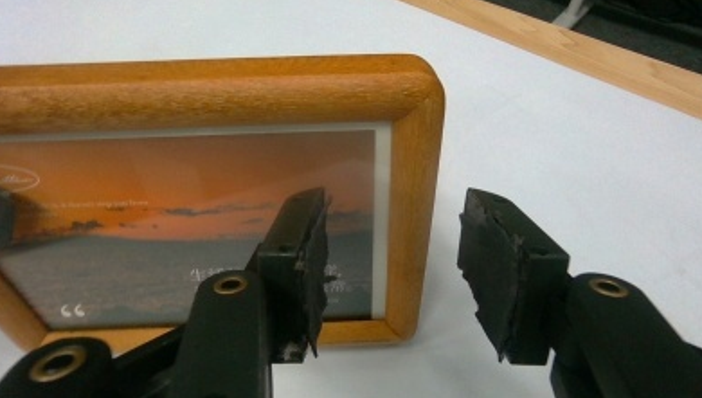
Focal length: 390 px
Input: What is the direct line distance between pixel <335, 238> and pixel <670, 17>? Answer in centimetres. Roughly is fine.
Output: about 197 cm
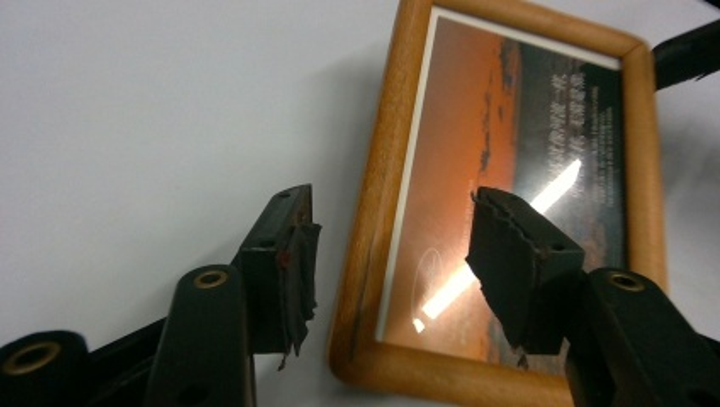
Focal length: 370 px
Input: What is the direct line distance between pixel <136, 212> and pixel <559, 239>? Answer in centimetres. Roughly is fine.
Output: about 15 cm
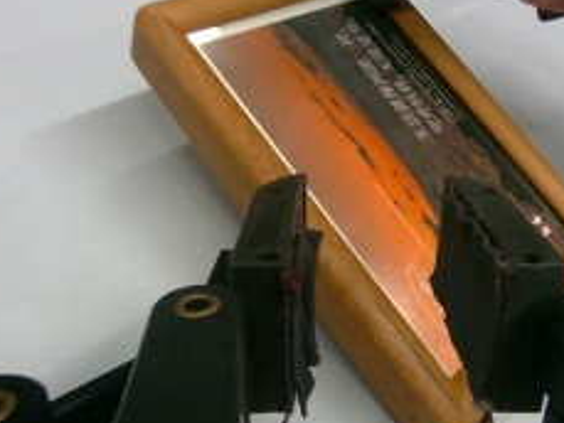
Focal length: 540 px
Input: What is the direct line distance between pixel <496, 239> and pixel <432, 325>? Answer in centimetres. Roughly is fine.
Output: about 9 cm
